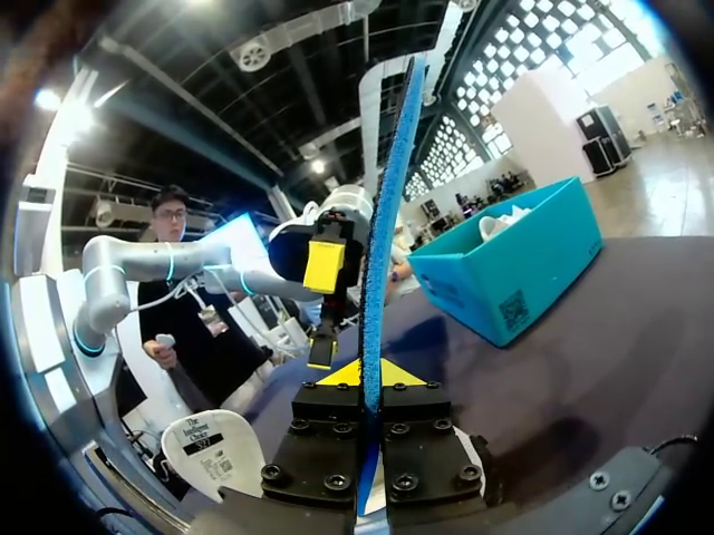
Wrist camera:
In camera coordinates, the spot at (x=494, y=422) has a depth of 6.8 inches.
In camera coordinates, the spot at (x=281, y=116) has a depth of 180.1 inches.
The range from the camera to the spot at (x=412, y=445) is 2.2 inches.
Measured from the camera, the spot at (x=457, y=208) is 280.5 inches away.
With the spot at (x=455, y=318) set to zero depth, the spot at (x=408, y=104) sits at -14.6 inches.
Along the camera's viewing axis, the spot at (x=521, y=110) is 146.0 inches out.
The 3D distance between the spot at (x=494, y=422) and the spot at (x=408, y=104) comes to 10.0 inches.
